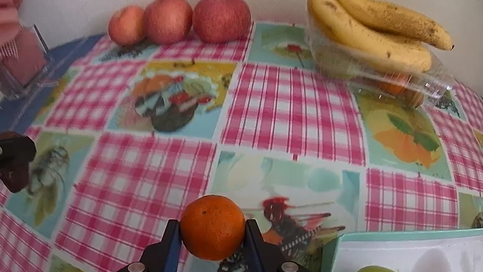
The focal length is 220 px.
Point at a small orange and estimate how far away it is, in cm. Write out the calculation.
Location: (211, 223)
Edge pixels: (212, 194), (212, 260)
Apparent size = 260 − 194 = 66 px
Actual size ≈ 3.4 cm
Distance from the camera = focal length × actual size ÷ apparent size = 220 × 3.4 ÷ 66 = 11.3 cm
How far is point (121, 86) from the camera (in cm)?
24.3
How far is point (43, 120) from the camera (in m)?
0.251
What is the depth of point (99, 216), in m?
0.168
